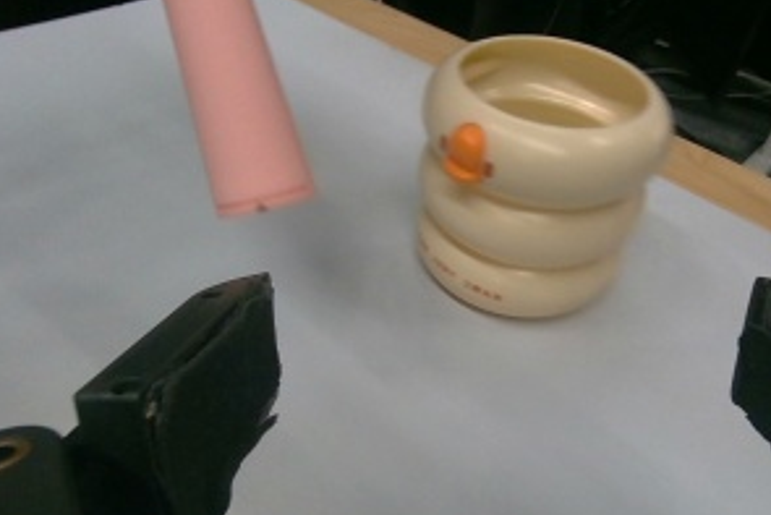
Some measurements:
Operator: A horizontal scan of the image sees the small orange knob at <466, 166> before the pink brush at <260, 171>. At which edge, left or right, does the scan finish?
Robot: left
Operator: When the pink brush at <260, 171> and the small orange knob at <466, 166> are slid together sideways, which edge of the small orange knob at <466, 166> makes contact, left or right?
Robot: left
